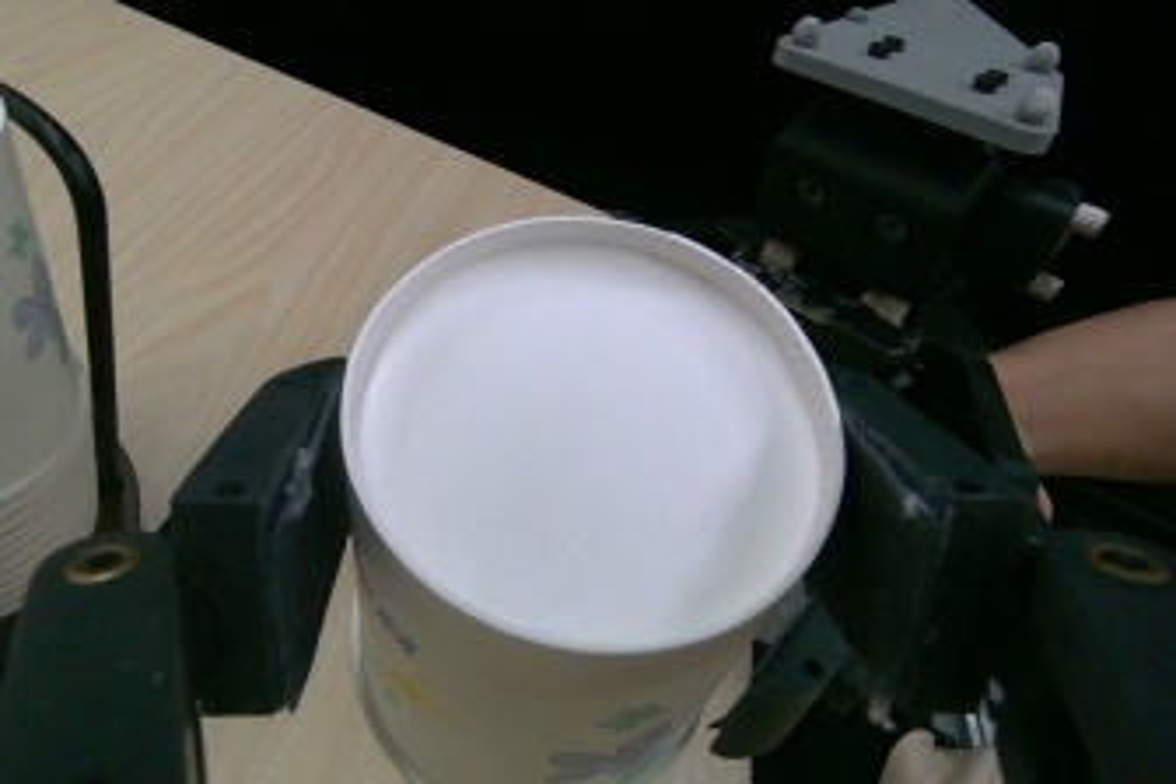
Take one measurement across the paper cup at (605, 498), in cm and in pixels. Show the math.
True size ≈ 4.9 cm
Endpoints: (350, 505), (836, 492)
Size in the image = √((836 - 350)² + (505 - 492)²) = 486 px
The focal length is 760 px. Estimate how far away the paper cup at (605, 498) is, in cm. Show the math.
Depth = focal length · true size / size in the image = 760 · 4.9 / 486 = 7.7 cm
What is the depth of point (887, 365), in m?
0.168
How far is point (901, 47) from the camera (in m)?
0.154
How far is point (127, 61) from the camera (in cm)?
43.9
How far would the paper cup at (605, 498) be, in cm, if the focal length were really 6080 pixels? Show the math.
Depth = focal length · true size / size in the image = 6080 · 4.9 / 486 = 61.3 cm
